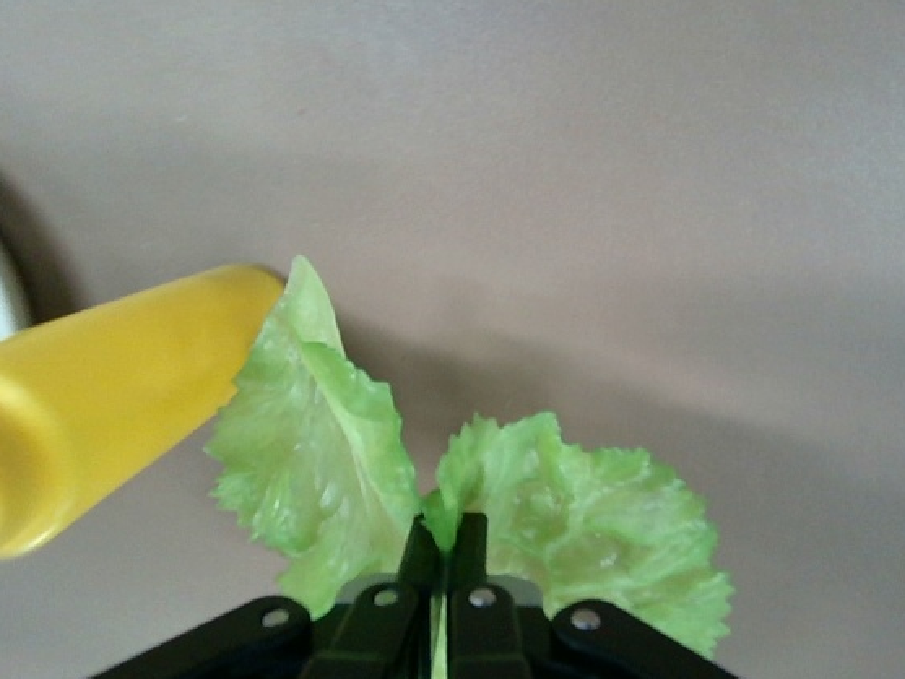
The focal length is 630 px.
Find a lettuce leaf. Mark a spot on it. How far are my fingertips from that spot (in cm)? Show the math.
Where the fingertips would meet: pixel (453, 553), depth ≈ 16.4 cm
Lettuce leaf: pixel (600, 523), depth ≈ 15.7 cm
Ahead = object depth − fingertip depth = 15.7 − 16.4 = -0.7 cm
Right of the fingertips ≈ 3.7 cm
Down from the fingertips ≈ -1.0 cm
Distance = √(ahead² + right² + down²) = √((-0.7)² + 3.7² + (-1.0)²) = 3.9 cm
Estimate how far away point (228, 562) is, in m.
0.30
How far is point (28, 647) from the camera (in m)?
0.33
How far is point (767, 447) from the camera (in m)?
0.25
